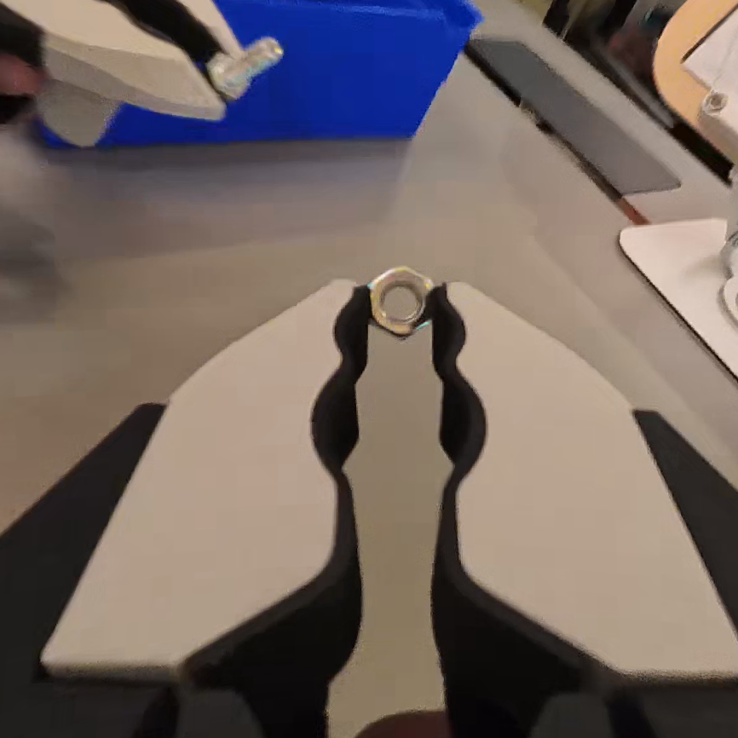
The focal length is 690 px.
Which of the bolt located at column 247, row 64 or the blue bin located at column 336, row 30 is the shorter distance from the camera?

The bolt, by the look of it.

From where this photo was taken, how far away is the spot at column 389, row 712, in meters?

Roughly 0.259 m from the viewpoint.

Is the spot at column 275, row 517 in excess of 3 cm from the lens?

Yep.

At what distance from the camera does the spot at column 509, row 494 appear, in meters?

Around 0.081 m.

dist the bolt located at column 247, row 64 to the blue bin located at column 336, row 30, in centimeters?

About 21.5 cm.

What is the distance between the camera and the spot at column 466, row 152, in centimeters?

Its depth is about 53.7 cm.

